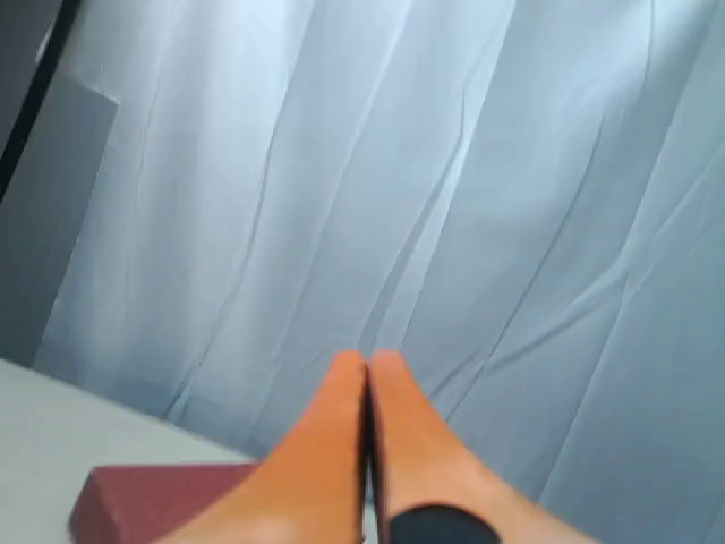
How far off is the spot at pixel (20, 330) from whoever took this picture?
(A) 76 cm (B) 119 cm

(A)

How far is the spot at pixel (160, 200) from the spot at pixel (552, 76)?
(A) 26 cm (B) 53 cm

(B)

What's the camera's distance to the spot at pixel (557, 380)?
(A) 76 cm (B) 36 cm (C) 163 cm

(A)

